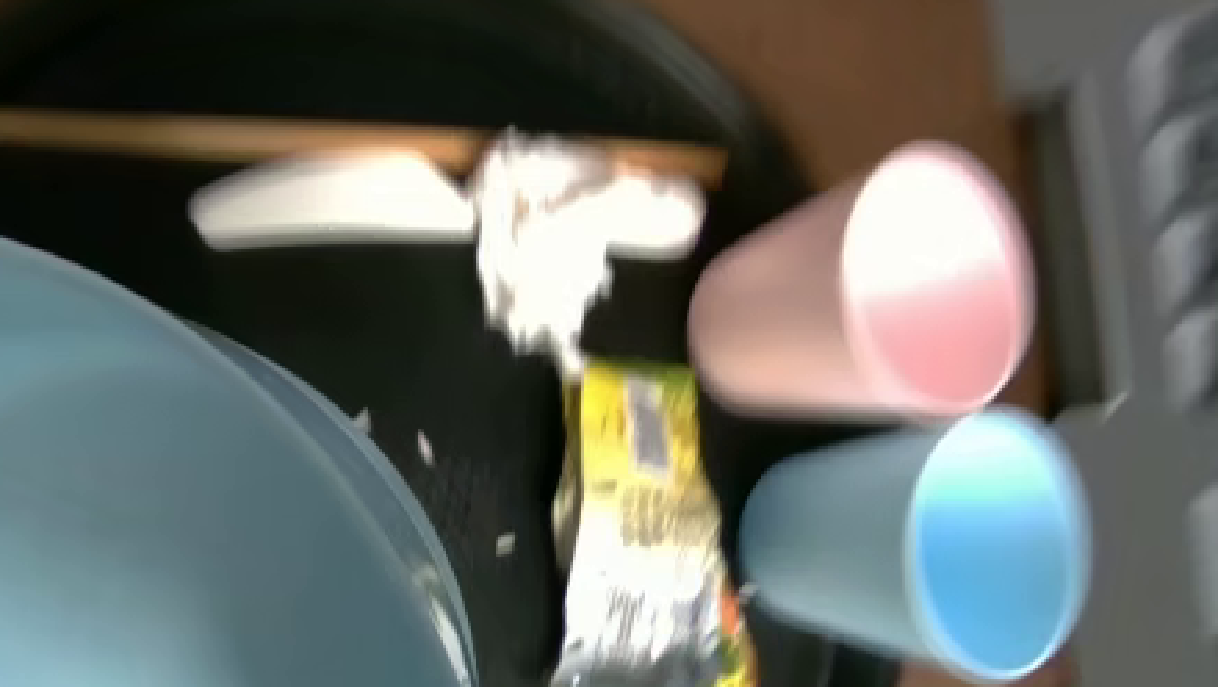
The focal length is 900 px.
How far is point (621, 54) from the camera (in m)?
0.307
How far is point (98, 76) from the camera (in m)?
0.240
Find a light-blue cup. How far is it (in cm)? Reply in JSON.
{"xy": [912, 536], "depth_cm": 24.5}
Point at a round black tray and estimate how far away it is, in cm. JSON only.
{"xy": [397, 26], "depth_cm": 27.9}
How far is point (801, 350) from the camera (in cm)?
26.4
